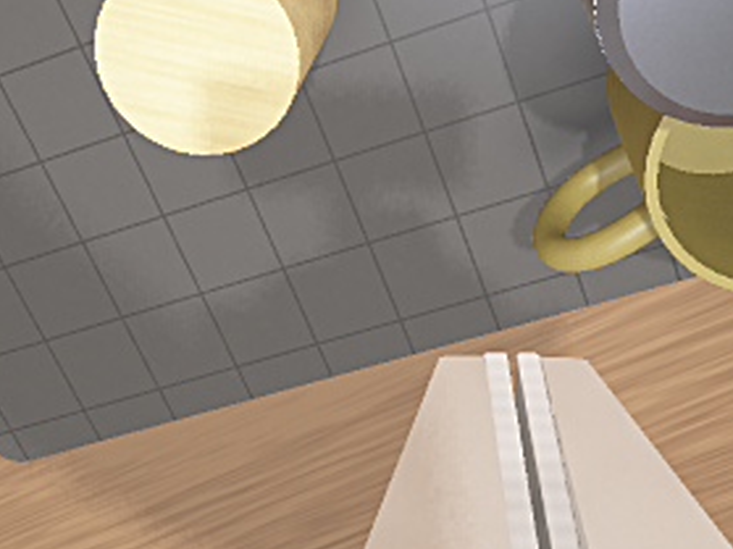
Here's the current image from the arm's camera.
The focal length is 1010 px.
Give an estimate of the distance between the cylinder near (216, 32) and the point at (64, 279).
=> ~162 mm
What's farther from the viewpoint: the cylinder near (216, 32) or the point at (122, 534)?
=> Farther: the point at (122, 534)
What is the distance between the point at (277, 109) and the point at (14, 195), measured point to point?
=> 150 mm or so.
Depth reading at the point at (277, 109)?
=> Somewhere near 262 mm.
How far is the point at (300, 505) to the point at (379, 90)?
=> It comes to 180 mm.
Tell which is farther away: the point at (379, 90) or the point at (300, 505).
=> The point at (300, 505) sits farther back.
How far off is the point at (122, 534) from the point at (237, 248)?
=> The distance is about 147 mm.
depth from camera for the point at (64, 279)
=> Roughly 384 mm from the viewpoint.
